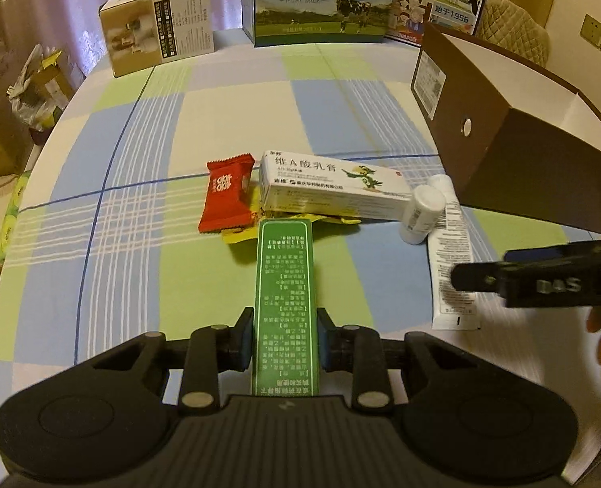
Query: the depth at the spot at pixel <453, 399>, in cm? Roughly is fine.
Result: About 6 cm.
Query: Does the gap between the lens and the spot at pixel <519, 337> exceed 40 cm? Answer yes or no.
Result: No.
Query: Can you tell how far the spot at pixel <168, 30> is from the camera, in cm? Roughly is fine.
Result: About 36 cm.
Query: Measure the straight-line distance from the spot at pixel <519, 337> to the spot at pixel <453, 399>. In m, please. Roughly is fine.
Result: About 0.21 m.
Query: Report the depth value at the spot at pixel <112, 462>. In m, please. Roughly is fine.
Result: About 0.04 m.
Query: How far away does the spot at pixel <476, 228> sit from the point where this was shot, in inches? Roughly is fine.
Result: About 10 in.
